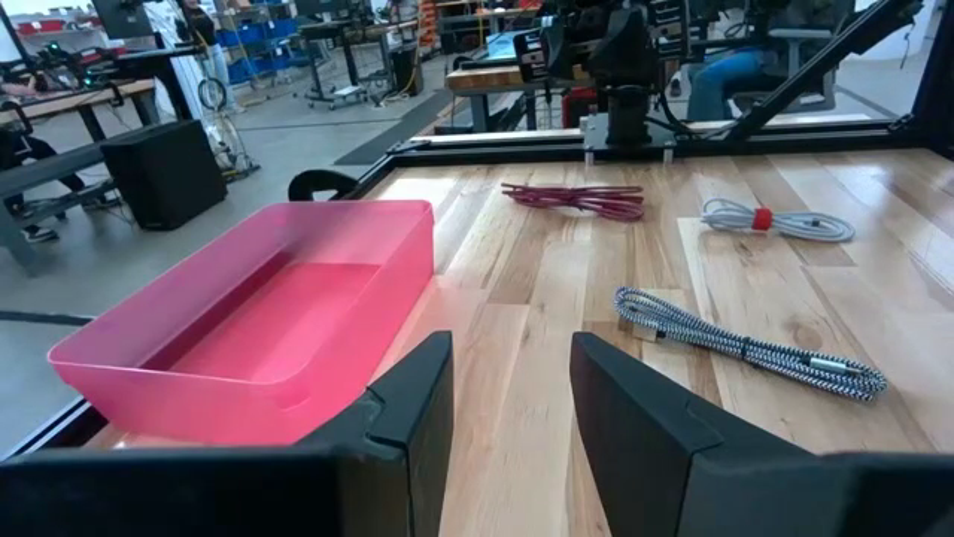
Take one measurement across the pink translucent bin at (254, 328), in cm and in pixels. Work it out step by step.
Physical size ≈ 27.3 cm
Edge pixels: (120, 429), (432, 223)
Apparent size = √((432 - 120)² + (429 - 223)²) = 374 px
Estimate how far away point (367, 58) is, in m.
5.026
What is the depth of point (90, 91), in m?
3.004
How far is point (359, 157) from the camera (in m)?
3.610
